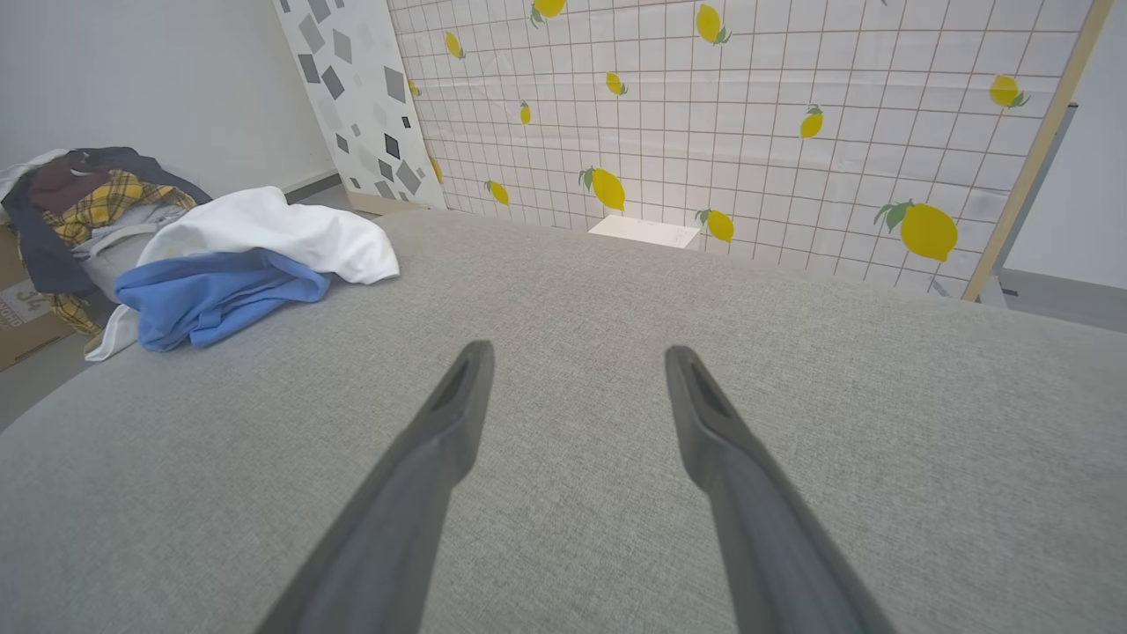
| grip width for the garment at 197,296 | 67 millimetres |
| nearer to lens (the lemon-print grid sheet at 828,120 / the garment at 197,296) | the garment |
